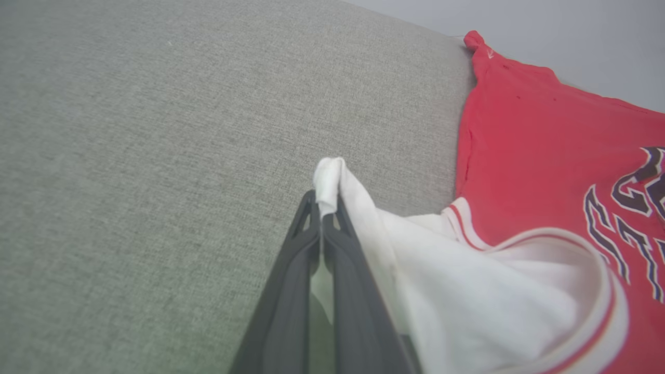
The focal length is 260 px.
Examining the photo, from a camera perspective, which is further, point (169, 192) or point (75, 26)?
point (75, 26)

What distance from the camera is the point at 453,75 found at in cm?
24.1

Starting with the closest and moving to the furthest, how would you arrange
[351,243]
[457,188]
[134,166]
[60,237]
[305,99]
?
[351,243], [60,237], [134,166], [457,188], [305,99]

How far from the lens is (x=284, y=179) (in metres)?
0.136

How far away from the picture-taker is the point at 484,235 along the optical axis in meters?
0.134

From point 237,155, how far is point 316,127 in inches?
2.02

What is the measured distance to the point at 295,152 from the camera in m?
0.147

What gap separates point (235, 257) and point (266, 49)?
0.167 m

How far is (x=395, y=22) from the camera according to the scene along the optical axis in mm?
315

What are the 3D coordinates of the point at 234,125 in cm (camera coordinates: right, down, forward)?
(-5.7, -3.1, 14.9)

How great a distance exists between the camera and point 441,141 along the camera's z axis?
176mm

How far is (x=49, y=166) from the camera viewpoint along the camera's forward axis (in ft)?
0.386

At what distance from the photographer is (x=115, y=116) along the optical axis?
0.458ft

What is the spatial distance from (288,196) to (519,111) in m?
0.217

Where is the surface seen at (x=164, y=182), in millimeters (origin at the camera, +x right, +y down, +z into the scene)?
(-81, 2, 123)

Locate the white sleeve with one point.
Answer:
[467,291]

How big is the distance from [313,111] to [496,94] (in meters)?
0.172

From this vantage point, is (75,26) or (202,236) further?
(75,26)
